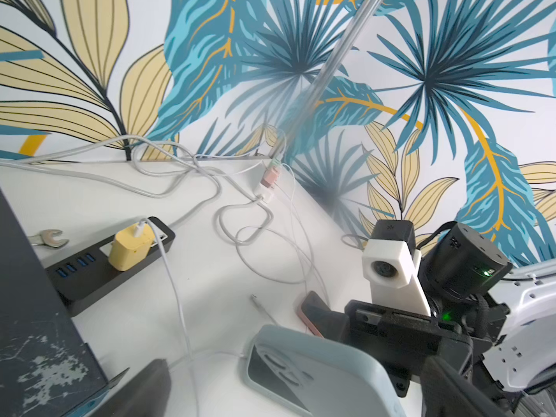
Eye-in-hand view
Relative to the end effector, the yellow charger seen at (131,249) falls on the left.
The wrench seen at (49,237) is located 38 centimeters from the end effector's fingertips.
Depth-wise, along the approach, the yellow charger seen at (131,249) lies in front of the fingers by 19 centimeters.
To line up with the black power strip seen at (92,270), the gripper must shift left.
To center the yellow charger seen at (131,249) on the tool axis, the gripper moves 19 centimeters left and 8 centimeters down.
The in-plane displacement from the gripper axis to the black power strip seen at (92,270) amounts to 23 centimeters left and 10 centimeters down.
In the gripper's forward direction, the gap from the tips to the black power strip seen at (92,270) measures 18 centimeters.
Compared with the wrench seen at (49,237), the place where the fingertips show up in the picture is lower.
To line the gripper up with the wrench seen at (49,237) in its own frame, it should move 30 centimeters left and 7 centimeters down.
